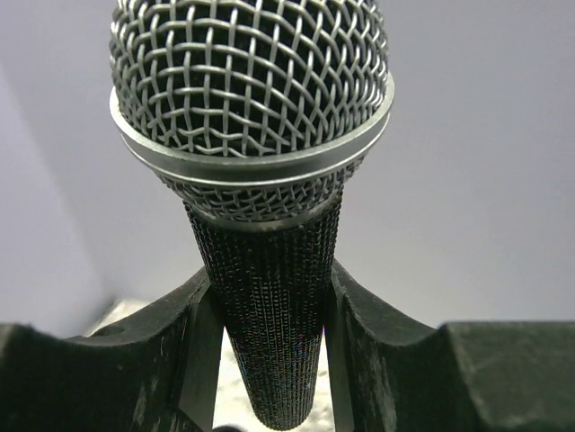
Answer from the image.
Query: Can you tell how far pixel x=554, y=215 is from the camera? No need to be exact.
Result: About 50 cm from the camera.
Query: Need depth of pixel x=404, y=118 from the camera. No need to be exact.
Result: Around 49 cm.
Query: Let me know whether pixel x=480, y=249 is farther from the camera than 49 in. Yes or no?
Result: no
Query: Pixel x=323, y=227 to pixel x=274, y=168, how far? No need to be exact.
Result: It comes to 3 cm.
